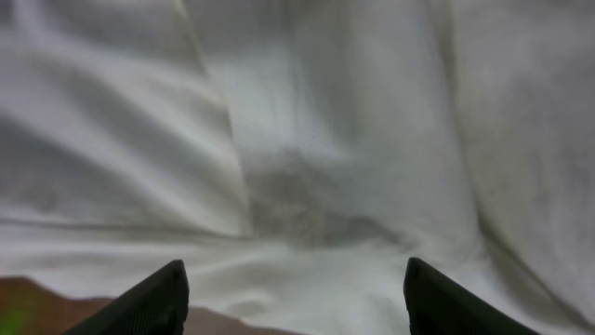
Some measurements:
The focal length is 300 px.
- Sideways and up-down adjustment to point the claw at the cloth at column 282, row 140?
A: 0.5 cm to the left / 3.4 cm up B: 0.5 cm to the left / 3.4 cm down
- A
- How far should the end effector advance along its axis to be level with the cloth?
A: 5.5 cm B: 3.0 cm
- B
